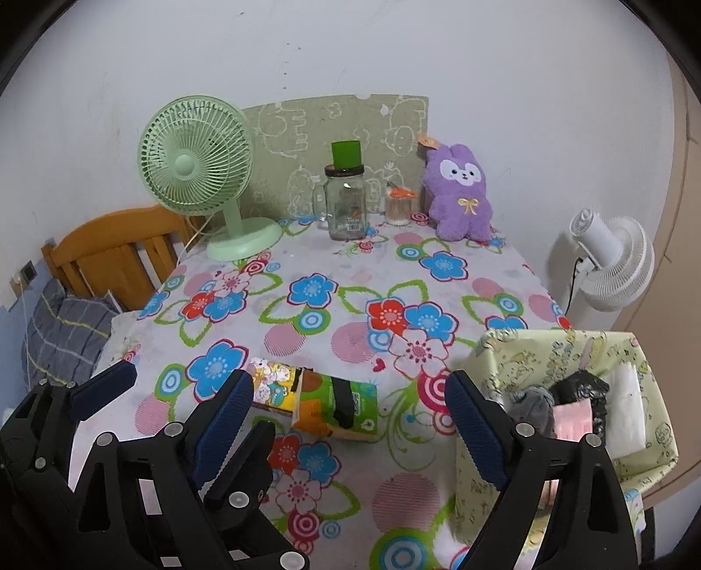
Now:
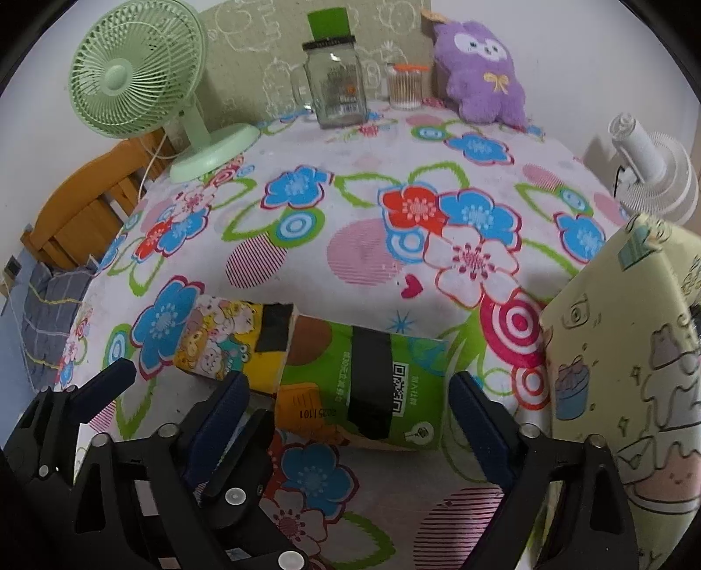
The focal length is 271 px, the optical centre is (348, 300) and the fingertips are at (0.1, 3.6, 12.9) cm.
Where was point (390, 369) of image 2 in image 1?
[351, 395]
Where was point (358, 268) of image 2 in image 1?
[349, 353]
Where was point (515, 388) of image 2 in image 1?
[434, 423]
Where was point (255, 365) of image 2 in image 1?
[290, 398]
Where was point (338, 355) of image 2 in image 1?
[327, 388]
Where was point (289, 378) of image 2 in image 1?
[304, 398]
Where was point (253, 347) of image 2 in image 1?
[290, 388]
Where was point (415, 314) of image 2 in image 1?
[379, 380]
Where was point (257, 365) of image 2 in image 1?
[292, 397]
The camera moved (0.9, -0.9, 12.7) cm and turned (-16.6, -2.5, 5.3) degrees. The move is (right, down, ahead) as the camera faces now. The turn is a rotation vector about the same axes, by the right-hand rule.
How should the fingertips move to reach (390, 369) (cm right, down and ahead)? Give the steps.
Same point in image 1: (351, 395)
Lens distortion: too large to triangulate
Depth by eye ≈ 11.2 cm
Right of the camera = (x - centre x) × depth / focal length = (390 - 348) × 11.2 / 271 = 1.7 cm
Down from the camera = (y - centre y) × depth / focal length = (369 - 300) × 11.2 / 271 = 2.9 cm
Offset = (right, down, depth) - fingertips = (1.7, 2.9, 11.2) - (0.1, 3.6, 12.9) = (1.6, -0.7, -1.7) cm
Between the fingers? maybe
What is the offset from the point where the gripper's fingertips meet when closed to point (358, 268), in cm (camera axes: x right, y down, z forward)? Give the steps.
Same point in image 1: (349, 353)
Lens distortion: small
Without the rotation = (349, 353) rotated by (16.6, 2.5, -5.3) degrees = (362, 273)
Disparity in y = 273 - 268 = 5 px, too small to triangulate
Depth by eye ≈ 17.9 cm
Right of the camera = (x - centre x) × depth / focal length = (358 - 348) × 17.9 / 271 = 0.7 cm
Down from the camera = (y - centre y) × depth / focal length = (268 - 300) × 17.9 / 271 = -2.1 cm
Offset = (right, down, depth) - fingertips = (0.7, -2.1, 17.9) - (0.1, 3.6, 12.9) = (0.6, -5.7, 5.0) cm
Between the fingers? no
